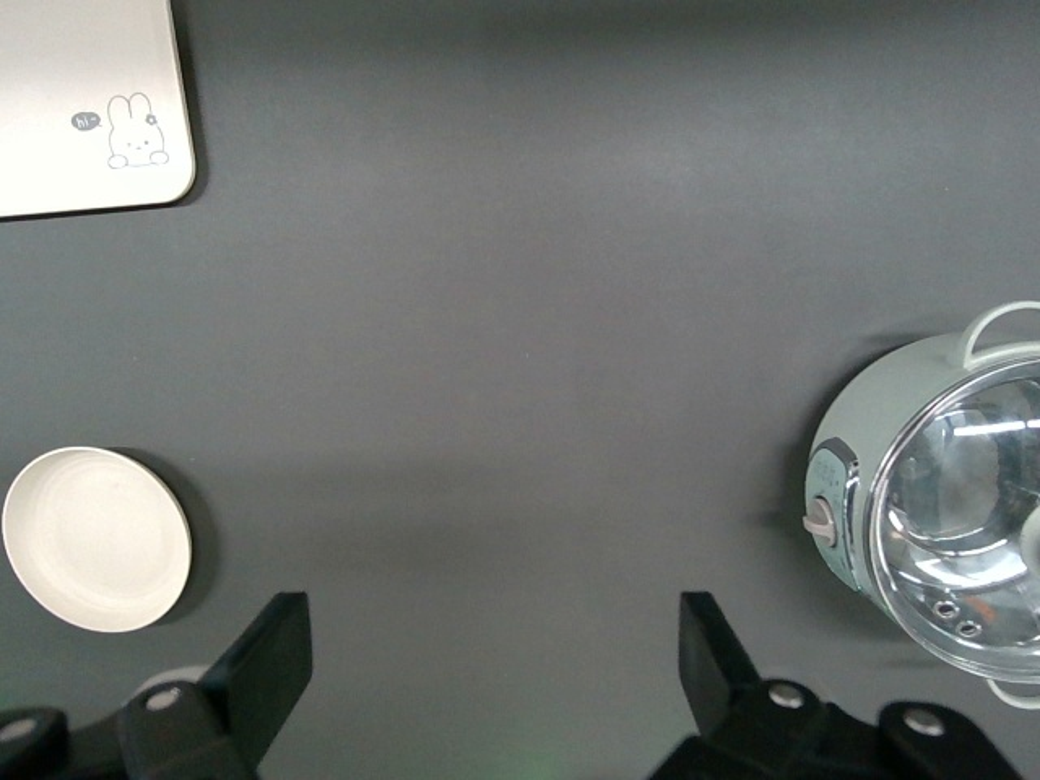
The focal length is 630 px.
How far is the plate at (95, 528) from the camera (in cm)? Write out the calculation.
Actual size ~ 20.6 cm
Opposite edges: (26, 467), (168, 610)
Size in the image = sqrt((168 - 26)**2 + (610 - 467)**2) = 202 px
Distance from the camera = focal length * actual size / size in the image = 630 * 20.6 / 202 = 64.2 cm
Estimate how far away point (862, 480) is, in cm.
45.3
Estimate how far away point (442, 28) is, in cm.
53.2
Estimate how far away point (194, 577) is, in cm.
65.7
